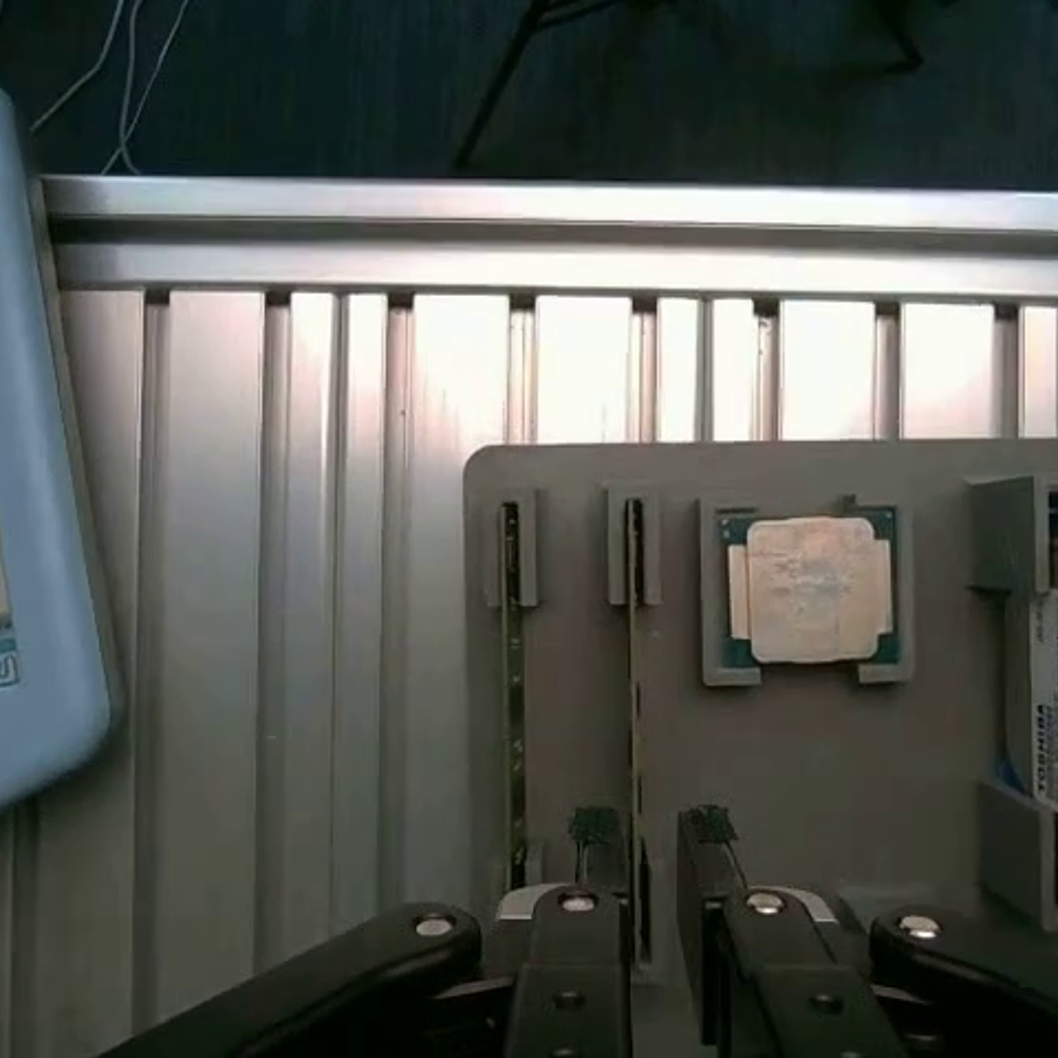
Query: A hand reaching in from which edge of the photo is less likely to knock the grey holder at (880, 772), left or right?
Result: Left
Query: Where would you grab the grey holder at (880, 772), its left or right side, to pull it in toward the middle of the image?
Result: Left
